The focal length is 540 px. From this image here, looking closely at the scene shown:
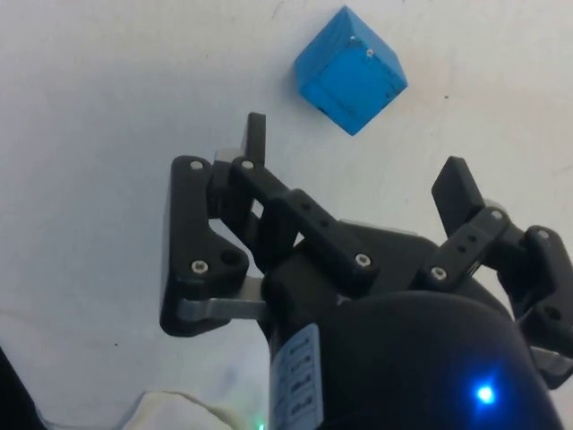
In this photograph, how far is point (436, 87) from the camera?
39.1 cm

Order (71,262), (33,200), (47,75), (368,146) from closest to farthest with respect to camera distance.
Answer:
(47,75) → (368,146) → (33,200) → (71,262)

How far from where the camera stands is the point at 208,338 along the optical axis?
0.57 metres

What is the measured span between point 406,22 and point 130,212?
26.3 cm

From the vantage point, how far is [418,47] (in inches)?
14.64

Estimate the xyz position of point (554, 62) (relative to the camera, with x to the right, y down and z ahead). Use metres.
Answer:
(0.185, -0.113, 0.381)

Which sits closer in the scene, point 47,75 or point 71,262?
point 47,75

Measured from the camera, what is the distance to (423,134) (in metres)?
0.42

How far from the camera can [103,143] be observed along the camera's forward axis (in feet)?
1.36

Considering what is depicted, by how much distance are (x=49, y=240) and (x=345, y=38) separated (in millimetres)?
313

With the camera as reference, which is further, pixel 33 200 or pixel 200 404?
pixel 200 404

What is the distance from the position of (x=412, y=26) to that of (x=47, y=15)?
237 mm

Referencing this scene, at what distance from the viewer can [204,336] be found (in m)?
0.57

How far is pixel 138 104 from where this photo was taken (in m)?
0.40

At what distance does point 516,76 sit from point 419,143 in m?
0.08

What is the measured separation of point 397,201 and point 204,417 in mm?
361

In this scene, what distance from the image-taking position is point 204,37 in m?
0.36

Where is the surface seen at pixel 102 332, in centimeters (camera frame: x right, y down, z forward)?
(-19.0, 11.1, 56.1)

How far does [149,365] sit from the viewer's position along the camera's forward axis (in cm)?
60.0

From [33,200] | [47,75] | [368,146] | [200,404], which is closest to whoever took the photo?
[47,75]

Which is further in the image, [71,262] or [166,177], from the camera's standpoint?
[71,262]

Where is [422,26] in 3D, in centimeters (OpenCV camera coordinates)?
(8.8, -13.1, 36.3)

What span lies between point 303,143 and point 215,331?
241mm
